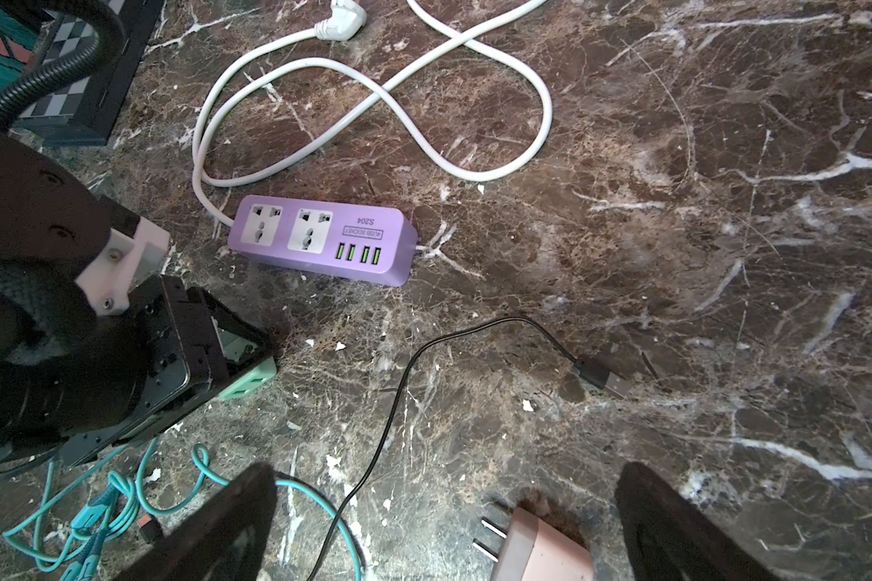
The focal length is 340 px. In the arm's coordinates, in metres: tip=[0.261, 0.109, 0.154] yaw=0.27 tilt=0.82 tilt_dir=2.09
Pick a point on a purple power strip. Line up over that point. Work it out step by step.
Purple power strip: pixel (350, 241)
Spot straight below the gripper: (501, 438)
Gap right in the picture ≈ -0.104 m
Gap up in the picture ≈ 0.128 m
Picture right, in the arm's axes = (cos(yaw), sin(yaw)) = (cos(0.27), sin(0.27)) = (0.964, 0.267)
Picture up, in the arm's axes = (-sin(yaw), cos(yaw)) = (-0.267, 0.964)
Move = gap right · picture right + gap up · picture up = -0.104 · (0.964, 0.267) + 0.128 · (-0.267, 0.964) = (-0.134, 0.096) m
New position = tip + move = (0.261, 0.109) + (-0.134, 0.096) = (0.127, 0.205) m
Length of the move = √((-0.134)² + 0.096²) = 0.165 m
Lined up already (within 0.02 m)? 0.165 ≥ 0.02, so no
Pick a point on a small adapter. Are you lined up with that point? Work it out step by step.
Small adapter: pixel (537, 556)
Spot straight below the gripper: (501, 438)
Gap right in the picture ≈ 0.020 m
Gap up in the picture ≈ -0.053 m
Picture right, in the arm's axes = (cos(yaw), sin(yaw)) = (cos(0.27), sin(0.27)) = (0.964, 0.267)
Picture up, in the arm's axes = (-sin(yaw), cos(yaw)) = (-0.267, 0.964)
Move = gap right · picture right + gap up · picture up = 0.020 · (0.964, 0.267) + (-0.053) · (-0.267, 0.964) = (0.033, -0.046) m
New position = tip + move = (0.261, 0.109) + (0.033, -0.046) = (0.294, 0.063) m
Length of the move = √(0.033² + (-0.046)²) = 0.057 m
Lined up (within 0.02 m)? 0.057 ≥ 0.02, so no
